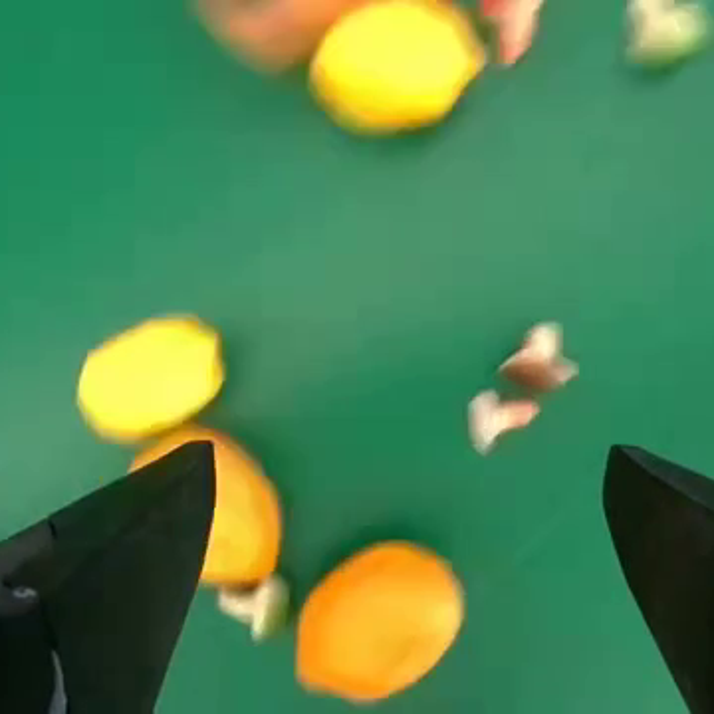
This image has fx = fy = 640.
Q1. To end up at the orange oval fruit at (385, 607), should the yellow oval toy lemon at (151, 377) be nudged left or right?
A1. right

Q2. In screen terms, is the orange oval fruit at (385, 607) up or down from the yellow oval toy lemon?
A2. down

